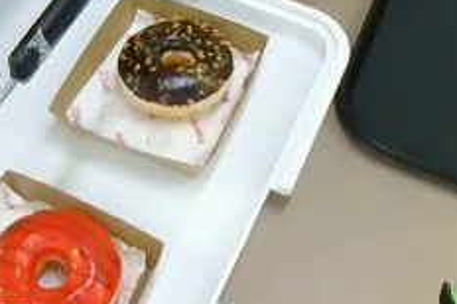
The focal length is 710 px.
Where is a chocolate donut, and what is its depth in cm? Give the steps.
Position in the image: (176, 64)
Endpoints: (119, 68), (233, 68)
Size in pixels = 233 - 119 = 114 px
Actual size ≈ 9.2 cm
Distance from the camera = focal length · actual size / size in pixels = 710 · 9.2 / 114 = 57.3 cm
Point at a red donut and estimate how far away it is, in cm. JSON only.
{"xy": [65, 245], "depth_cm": 47.5}
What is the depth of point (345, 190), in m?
0.54
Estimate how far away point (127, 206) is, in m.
0.53
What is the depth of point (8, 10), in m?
0.63
